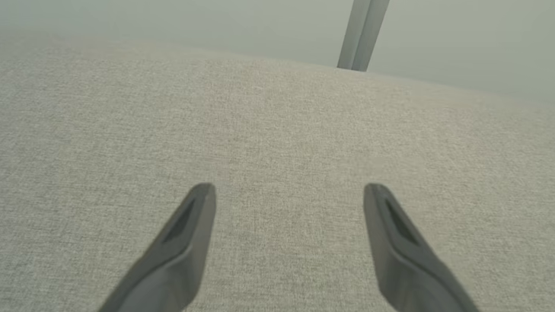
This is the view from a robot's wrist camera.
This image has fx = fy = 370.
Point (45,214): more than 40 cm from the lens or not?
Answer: no
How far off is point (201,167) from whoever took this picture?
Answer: 25.2 cm or so.
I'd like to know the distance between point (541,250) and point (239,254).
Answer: My estimate is 20.1 cm.
